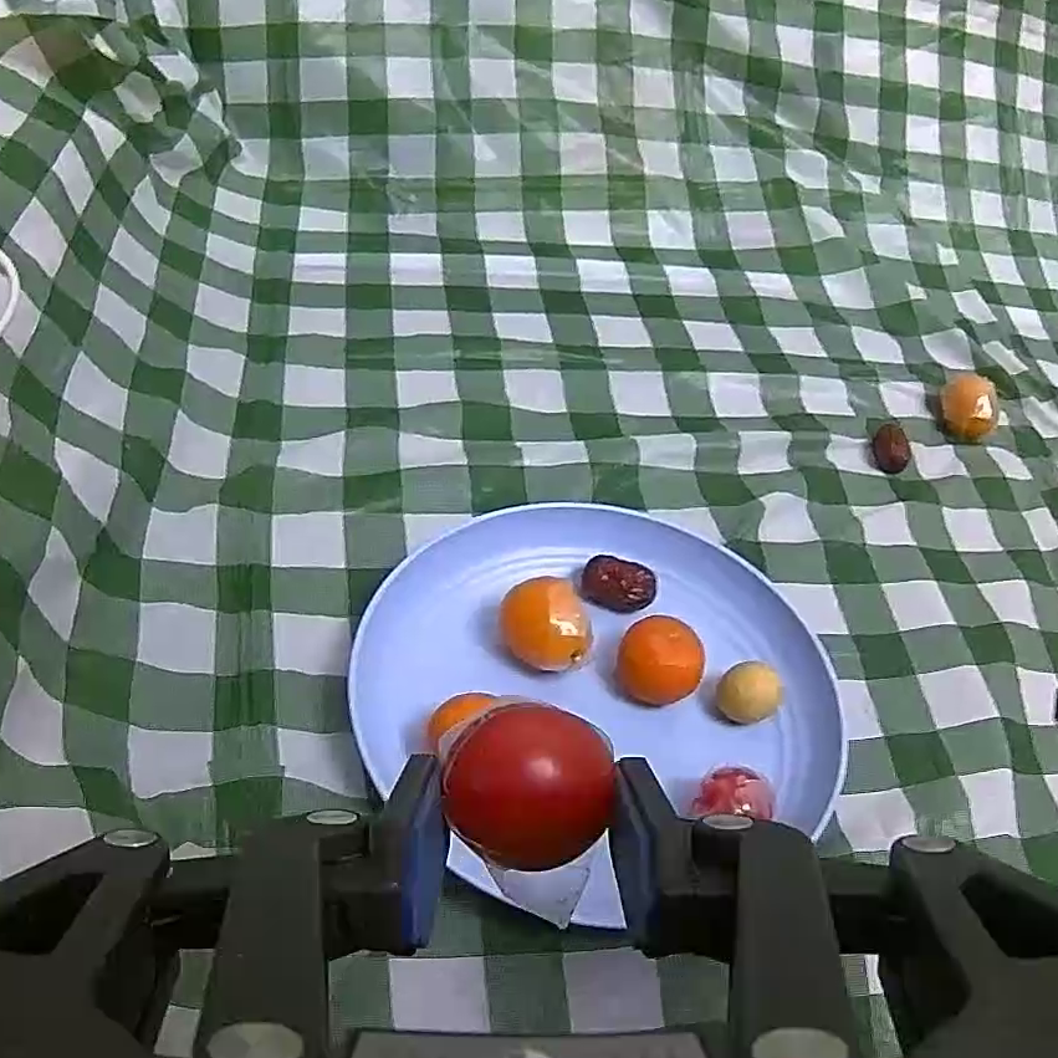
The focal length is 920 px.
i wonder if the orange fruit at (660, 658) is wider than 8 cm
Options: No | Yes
No
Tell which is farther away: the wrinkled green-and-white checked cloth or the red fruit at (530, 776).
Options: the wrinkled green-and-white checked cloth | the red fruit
the wrinkled green-and-white checked cloth
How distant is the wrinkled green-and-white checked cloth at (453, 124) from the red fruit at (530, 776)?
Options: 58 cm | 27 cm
58 cm
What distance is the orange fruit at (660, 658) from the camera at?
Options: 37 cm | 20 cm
37 cm
